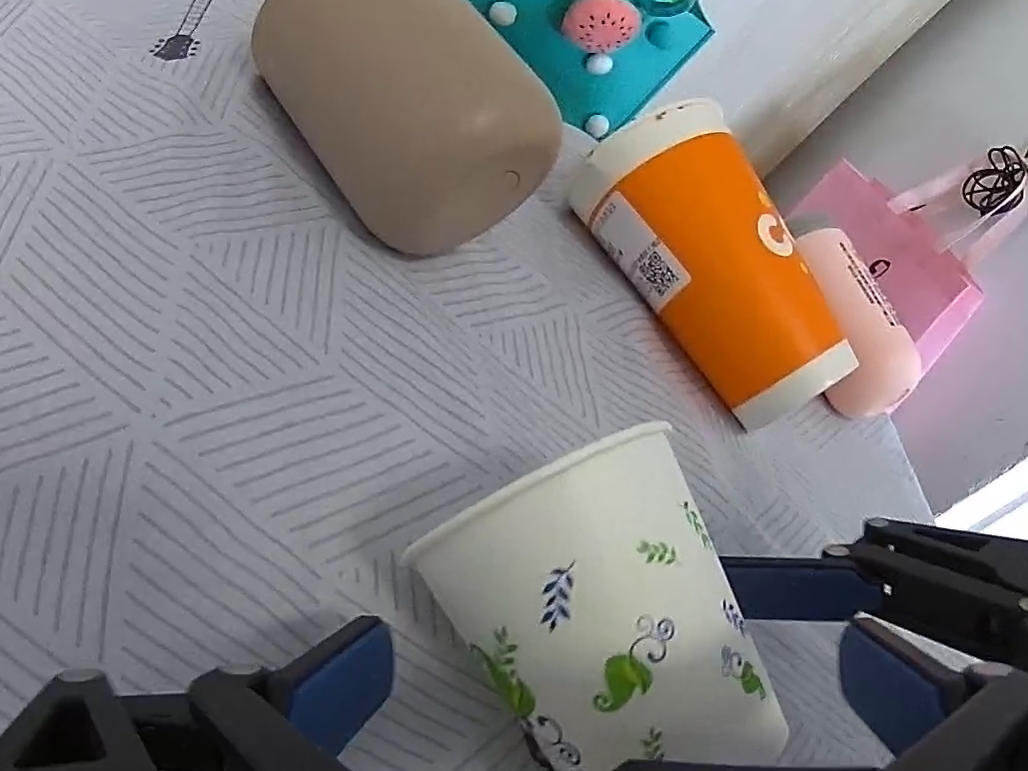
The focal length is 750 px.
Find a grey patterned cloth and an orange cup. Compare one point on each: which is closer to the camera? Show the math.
Grey patterned cloth: at (126, 405), depth ≈ 15.2 cm
Orange cup: at (669, 193), depth ≈ 29.4 cm
Comparison: 15.2 < 29.4
Closer to the camera: grey patterned cloth
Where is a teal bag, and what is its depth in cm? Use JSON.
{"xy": [602, 13], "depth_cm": 63.0}
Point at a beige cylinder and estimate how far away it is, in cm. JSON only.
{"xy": [414, 103], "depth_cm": 20.3}
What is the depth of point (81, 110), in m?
0.18
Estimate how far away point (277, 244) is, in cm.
21.1
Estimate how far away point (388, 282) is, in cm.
23.6
